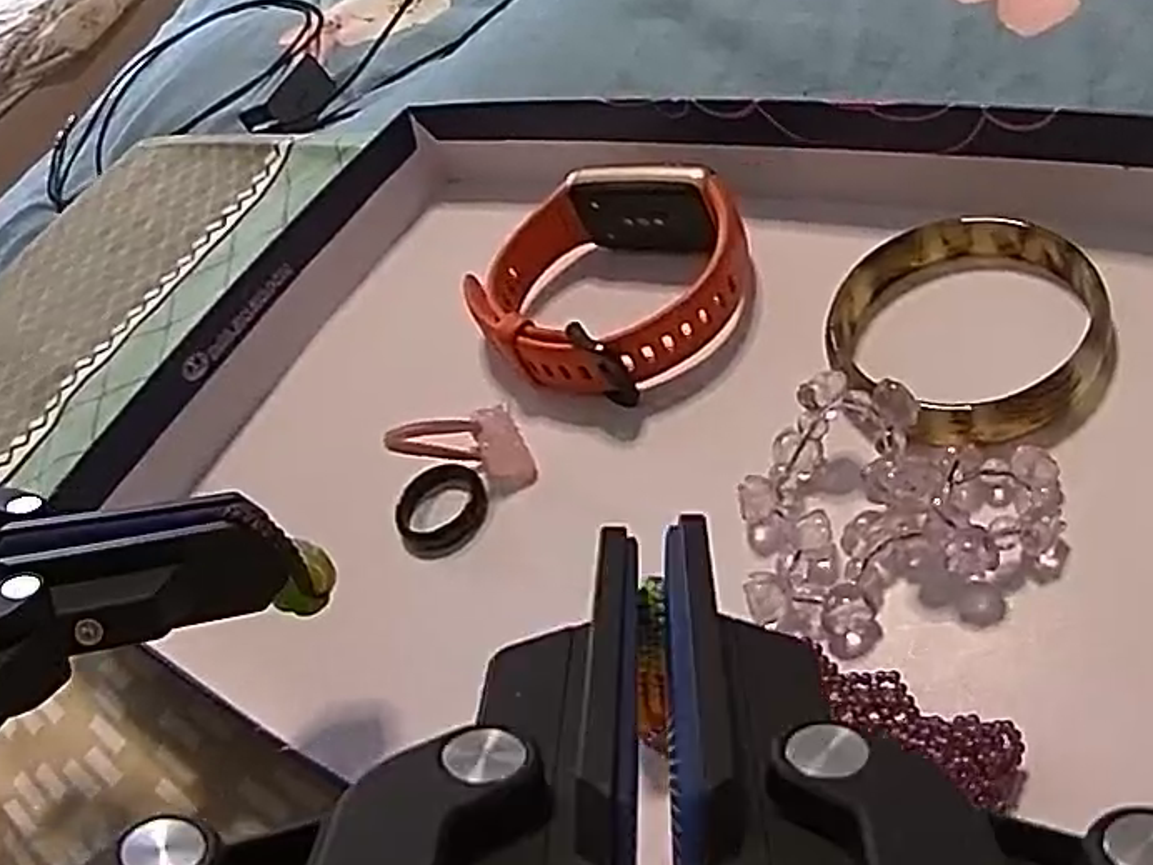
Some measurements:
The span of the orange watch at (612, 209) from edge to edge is 66 mm.
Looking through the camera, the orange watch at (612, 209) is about 266 mm away.
